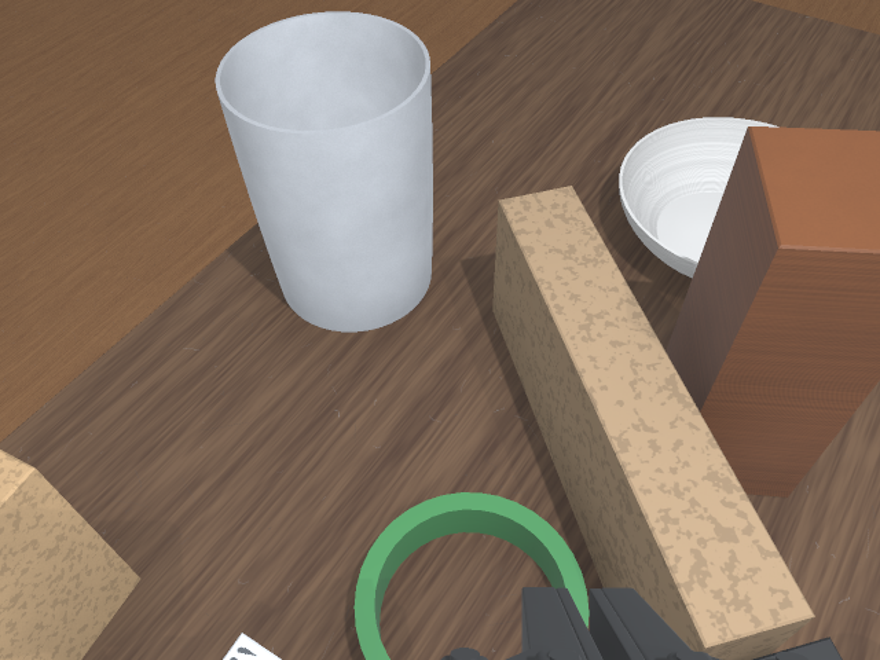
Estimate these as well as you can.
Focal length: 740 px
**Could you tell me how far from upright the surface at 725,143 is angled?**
approximately 33°

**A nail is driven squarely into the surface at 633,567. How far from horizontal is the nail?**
approximately 0°

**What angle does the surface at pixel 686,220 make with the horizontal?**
approximately 0°

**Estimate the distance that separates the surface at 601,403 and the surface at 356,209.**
approximately 14 cm

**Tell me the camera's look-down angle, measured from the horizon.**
approximately 52°

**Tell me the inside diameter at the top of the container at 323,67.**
approximately 9 cm

